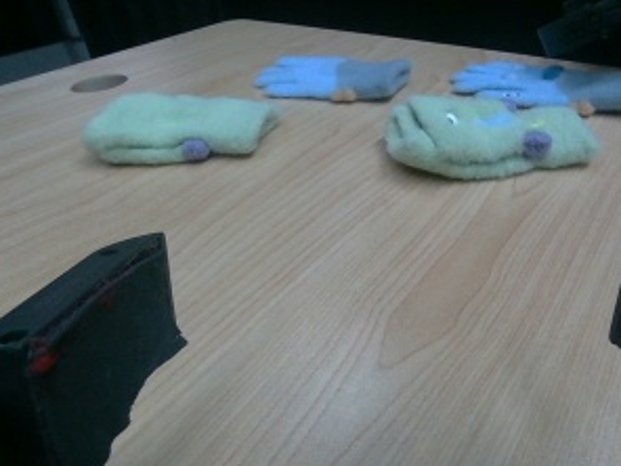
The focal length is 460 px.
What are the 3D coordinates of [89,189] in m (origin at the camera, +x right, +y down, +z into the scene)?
(-0.128, -0.025, 0.276)

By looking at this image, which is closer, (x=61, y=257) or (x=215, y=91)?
(x=61, y=257)

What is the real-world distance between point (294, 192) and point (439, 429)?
0.151m

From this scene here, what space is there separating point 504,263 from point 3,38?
62.94 inches

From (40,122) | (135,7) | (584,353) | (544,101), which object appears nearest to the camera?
(584,353)

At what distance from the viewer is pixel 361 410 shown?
141 millimetres

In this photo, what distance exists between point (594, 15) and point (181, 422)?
0.347 metres

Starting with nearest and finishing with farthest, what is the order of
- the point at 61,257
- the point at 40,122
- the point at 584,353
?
the point at 584,353 → the point at 61,257 → the point at 40,122

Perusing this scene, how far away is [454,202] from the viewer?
22.8cm

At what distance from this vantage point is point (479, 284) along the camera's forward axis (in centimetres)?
17.9

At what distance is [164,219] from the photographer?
0.242m

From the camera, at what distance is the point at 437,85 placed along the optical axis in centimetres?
36.6

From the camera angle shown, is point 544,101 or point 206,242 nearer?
point 206,242

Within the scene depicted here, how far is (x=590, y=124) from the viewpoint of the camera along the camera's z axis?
11.32 inches

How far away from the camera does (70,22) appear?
1311mm

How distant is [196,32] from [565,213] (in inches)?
20.74

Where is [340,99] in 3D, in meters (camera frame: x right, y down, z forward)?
(0.024, -0.102, 0.348)

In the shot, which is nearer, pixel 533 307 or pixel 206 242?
pixel 533 307

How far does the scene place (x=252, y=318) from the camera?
17.9 cm

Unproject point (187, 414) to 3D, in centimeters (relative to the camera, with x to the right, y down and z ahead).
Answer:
(-3.9, 5.8, 14.8)

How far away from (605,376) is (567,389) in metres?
0.015

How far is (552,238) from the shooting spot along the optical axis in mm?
198

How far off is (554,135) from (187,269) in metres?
0.204
